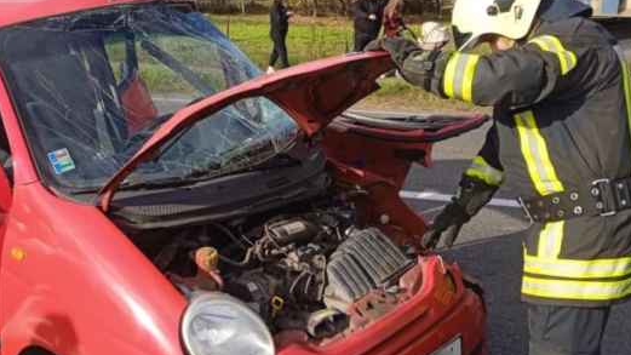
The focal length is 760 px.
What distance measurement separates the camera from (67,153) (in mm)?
2548

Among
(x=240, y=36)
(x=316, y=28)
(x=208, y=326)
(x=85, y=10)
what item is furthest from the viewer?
(x=316, y=28)

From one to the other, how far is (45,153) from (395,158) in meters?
1.82

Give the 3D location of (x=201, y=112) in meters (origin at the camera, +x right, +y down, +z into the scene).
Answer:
(-0.34, -0.20, 2.26)

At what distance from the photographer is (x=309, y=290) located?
8.75 ft

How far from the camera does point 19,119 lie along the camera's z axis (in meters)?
2.55

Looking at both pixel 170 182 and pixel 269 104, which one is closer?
pixel 170 182

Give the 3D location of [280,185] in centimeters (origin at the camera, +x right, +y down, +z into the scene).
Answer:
(-13, 3, 280)

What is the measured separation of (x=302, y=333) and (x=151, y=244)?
2.05 ft

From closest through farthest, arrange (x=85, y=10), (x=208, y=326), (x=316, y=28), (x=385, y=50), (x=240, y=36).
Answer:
(x=208, y=326)
(x=385, y=50)
(x=85, y=10)
(x=240, y=36)
(x=316, y=28)

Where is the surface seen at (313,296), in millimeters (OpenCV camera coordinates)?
(-9, 416, 2664)

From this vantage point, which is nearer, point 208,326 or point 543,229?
point 208,326

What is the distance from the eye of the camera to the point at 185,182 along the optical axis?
8.57ft

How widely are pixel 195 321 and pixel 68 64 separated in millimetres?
1243

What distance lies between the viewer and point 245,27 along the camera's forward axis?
26.0m

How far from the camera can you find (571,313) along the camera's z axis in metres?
2.53

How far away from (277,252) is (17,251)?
0.89 m

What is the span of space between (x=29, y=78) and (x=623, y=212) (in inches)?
81.8

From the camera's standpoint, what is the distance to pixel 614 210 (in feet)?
8.14

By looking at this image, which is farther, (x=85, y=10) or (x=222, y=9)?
(x=222, y=9)

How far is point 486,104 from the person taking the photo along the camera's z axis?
7.59 feet

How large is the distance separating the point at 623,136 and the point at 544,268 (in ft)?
1.62

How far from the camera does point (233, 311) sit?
212 cm
